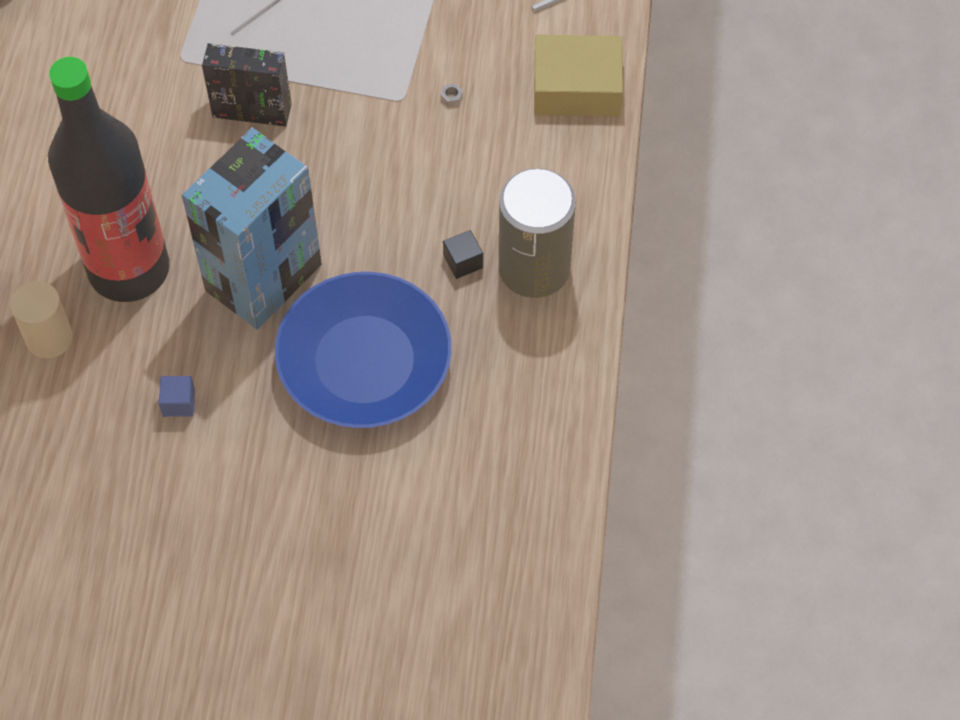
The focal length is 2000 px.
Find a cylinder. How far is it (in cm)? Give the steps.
Position in the image: (41, 319)
Edges: (26, 283), (57, 355)
Span in the image = sqrt((57 - 26)^2 + (355 - 283)^2) = 78 px
Physical span: about 7.3 cm
Distance from the camera = focal length * physical span / span in the image = 2000 * 7.3 / 78 = 187.2 cm
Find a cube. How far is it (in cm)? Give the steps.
Position in the image: (176, 396)
Edges: (177, 376), (177, 416)
Span in the image = 416 - 376 = 40 px
Physical span: about 3.5 cm
Distance from the camera = focal length * physical span / span in the image = 2000 * 3.5 / 40 = 175.0 cm
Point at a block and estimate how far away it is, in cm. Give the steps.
Position in the image: (463, 254)
Edges: (456, 236), (470, 272)
Span in the image = sqrt((470 - 456)^2 + (272 - 236)^2) = 39 px
Physical span: about 3.5 cm
Distance from the camera = focal length * physical span / span in the image = 2000 * 3.5 / 39 = 179.5 cm
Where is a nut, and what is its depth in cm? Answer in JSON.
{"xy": [453, 100], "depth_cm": 190.7}
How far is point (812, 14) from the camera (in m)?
2.98
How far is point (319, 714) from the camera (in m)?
1.64
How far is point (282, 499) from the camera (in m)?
1.73
